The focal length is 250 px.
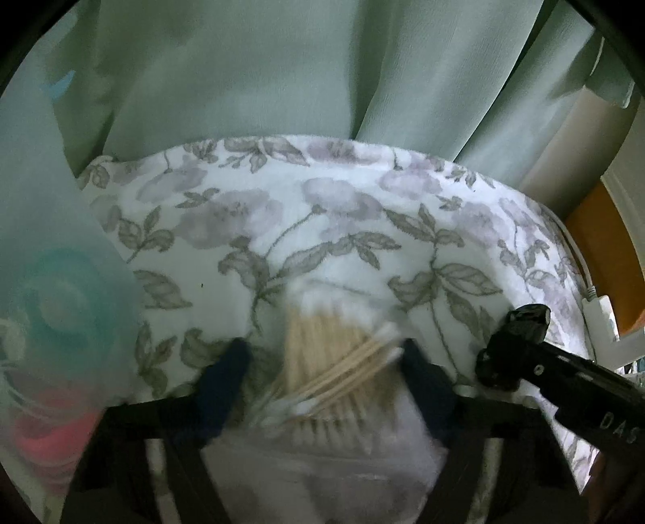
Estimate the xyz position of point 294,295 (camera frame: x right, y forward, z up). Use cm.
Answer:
(-1.5, 13.8, -1.1)

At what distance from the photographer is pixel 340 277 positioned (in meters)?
0.147

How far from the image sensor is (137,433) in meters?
0.048

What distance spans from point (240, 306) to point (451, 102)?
0.229 m

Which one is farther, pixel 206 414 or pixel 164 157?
pixel 164 157

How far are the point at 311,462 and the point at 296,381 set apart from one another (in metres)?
0.042

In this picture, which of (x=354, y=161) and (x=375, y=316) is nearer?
(x=375, y=316)

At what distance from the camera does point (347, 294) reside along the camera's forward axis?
0.141 metres

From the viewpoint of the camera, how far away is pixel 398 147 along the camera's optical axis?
0.688ft

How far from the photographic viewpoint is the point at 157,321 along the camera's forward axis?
0.394ft

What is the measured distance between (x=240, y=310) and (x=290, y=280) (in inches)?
1.32

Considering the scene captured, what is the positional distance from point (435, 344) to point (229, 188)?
18.4 centimetres

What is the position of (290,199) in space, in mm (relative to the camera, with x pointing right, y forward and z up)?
(-23, 177, 57)

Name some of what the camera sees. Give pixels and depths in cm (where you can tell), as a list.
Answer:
- cotton swabs (334, 375): 11.0 cm
- translucent container (52, 306)

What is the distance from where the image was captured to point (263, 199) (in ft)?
0.575

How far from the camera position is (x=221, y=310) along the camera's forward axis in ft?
0.422

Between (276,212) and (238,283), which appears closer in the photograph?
(238,283)

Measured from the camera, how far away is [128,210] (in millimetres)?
160
